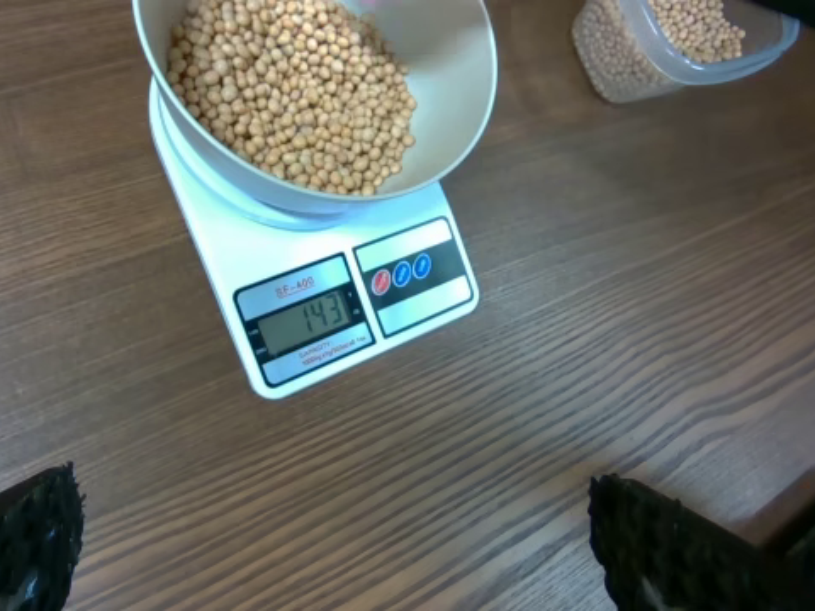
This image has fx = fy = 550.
Q: pointing line of jaws within 0.04 m of the scale at column 213, row 238
(Y/N)
A: N
Q: What's the approach distance from the fingertips to the scale at column 213, row 238?
A: about 0.20 m
